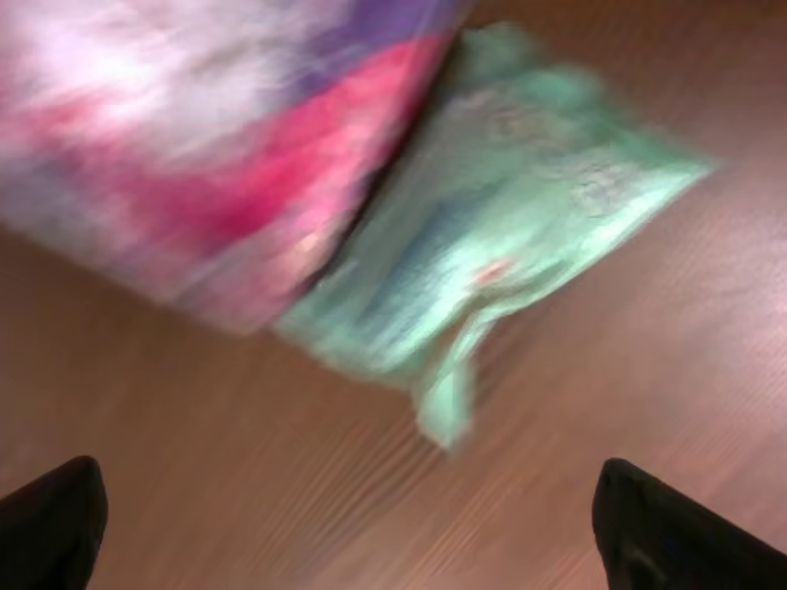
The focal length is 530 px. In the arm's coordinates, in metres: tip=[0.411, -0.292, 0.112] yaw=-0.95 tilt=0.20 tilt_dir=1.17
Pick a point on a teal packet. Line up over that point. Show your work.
Teal packet: pixel (532, 179)
Going straight down, the gripper lands at: (370, 340)
Gap right in the picture ≈ 0.045 m
Gap up in the picture ≈ 0.051 m
Picture right, in the arm's axes = (cos(yaw), sin(yaw)) = (cos(-0.95), sin(-0.95)) = (0.582, -0.813)
Picture up, in the arm's axes = (-sin(yaw), cos(yaw)) = (0.813, 0.582)
Move = gap right × picture right + gap up × picture up = 0.045 × (0.582, -0.813) + 0.051 × (0.813, 0.582) = (0.068, -0.007) m
Target = tip + move = (0.411, -0.292) + (0.068, -0.007) = (0.479, -0.299) m
Length of the move = √(0.068² + (-0.007)²) = 0.068 m
Already lined up (within 0.02 m)? 0.068 ≥ 0.02, so no
